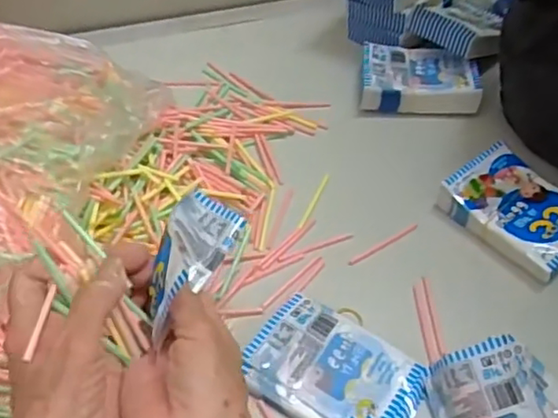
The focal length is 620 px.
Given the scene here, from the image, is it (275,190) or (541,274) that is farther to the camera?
(275,190)

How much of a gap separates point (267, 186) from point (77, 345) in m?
0.253

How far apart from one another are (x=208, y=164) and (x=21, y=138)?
0.473ft

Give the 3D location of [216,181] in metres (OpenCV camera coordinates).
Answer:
(-0.052, -0.023, 0.512)

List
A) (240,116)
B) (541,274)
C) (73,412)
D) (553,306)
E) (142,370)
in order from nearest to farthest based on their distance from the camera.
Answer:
(73,412) < (142,370) < (541,274) < (553,306) < (240,116)

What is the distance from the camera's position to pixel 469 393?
0.379 m

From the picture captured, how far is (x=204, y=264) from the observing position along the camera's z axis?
392 millimetres

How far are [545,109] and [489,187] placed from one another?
0.073 metres

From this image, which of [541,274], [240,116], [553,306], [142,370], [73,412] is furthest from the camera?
[240,116]

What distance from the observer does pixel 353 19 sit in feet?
2.048

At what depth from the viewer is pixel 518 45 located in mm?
463

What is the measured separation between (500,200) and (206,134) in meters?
0.252

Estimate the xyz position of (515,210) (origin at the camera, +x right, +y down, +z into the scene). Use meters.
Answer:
(0.181, 0.001, 0.473)

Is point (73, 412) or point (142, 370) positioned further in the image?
point (142, 370)

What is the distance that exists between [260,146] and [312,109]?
6.7 centimetres

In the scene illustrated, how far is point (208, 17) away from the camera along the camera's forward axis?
690 millimetres

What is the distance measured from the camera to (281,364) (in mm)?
418

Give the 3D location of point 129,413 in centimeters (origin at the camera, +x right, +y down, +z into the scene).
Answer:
(-7.9, 10.8, 32.8)

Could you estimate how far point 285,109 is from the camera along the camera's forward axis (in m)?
0.577

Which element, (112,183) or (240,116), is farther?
(240,116)

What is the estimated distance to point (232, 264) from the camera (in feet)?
1.561

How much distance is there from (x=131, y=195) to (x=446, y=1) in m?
0.379

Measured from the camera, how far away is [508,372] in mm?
375
